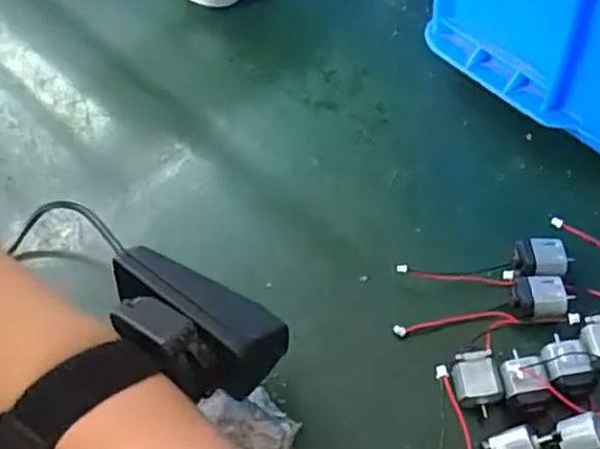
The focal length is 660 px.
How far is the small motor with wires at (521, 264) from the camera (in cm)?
31.3
